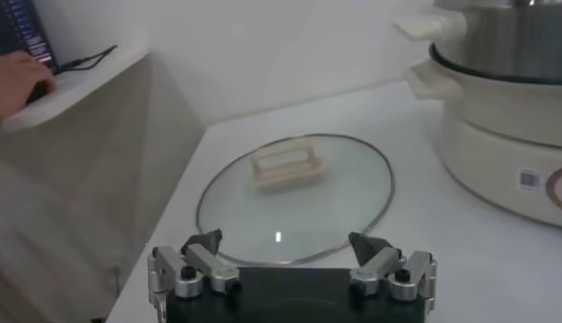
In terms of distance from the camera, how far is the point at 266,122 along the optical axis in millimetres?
676

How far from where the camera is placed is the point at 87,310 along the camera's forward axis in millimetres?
1201

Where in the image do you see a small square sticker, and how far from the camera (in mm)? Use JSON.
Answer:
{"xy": [527, 179], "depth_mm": 295}

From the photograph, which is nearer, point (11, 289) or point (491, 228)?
point (491, 228)

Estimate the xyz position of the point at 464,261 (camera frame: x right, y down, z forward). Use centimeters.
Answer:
(17.0, 9.2, 30.4)

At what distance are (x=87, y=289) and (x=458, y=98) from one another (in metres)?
1.30

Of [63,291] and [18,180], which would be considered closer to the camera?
[18,180]

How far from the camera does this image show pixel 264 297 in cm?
14.2

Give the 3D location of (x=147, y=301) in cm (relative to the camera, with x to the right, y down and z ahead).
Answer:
(-14.9, 15.6, 35.8)

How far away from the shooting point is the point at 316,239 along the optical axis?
369 mm

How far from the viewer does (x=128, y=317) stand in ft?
1.13

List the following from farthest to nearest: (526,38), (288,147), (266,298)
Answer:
(288,147) → (526,38) → (266,298)

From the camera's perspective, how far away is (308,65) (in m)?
0.67

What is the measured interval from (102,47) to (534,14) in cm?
72.9

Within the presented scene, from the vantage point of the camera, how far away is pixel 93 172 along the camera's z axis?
857mm

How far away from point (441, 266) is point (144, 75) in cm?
66.5

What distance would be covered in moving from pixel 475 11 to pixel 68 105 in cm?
48.4

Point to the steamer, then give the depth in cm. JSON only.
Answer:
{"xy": [510, 122], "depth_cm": 28.3}

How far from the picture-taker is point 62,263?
1.07 meters
